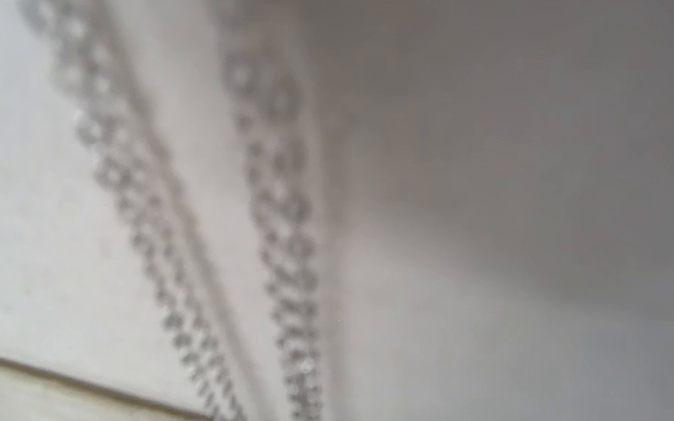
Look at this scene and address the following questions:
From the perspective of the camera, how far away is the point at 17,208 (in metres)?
0.045

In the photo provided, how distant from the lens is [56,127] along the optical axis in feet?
0.126

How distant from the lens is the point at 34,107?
0.037 m

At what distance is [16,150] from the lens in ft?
0.131

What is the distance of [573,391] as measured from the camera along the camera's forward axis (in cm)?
5.5

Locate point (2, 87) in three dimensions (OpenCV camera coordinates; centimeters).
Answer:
(-3.0, -1.0, 3.6)

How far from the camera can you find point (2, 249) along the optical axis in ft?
0.165

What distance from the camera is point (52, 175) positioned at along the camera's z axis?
0.137 feet

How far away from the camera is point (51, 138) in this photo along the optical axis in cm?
3.9

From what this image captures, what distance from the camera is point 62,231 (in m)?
0.047
